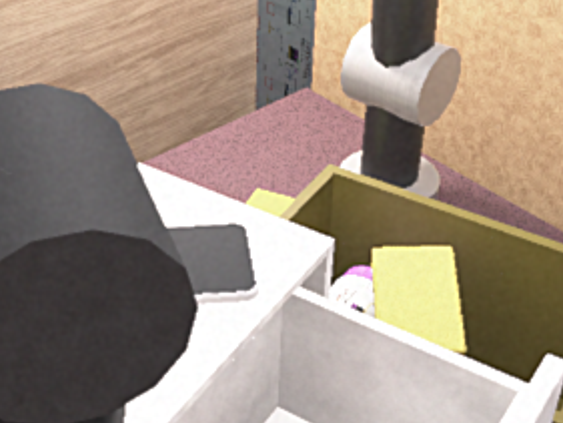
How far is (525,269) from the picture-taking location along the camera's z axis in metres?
0.956

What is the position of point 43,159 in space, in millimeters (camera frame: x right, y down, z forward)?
(-61, -13, 256)

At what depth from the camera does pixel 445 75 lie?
1.139m

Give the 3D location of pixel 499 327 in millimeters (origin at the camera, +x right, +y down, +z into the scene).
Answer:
(204, 110, 1008)

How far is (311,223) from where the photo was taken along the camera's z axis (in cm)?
100.3

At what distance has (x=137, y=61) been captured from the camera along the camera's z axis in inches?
54.47

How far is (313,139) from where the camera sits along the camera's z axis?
136.2cm

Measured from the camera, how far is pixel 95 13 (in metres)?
1.293

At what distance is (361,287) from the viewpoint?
94.9 cm

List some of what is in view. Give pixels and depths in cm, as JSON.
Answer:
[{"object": "sponge", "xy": [419, 293], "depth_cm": 90.1}]

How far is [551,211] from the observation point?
49.38 inches
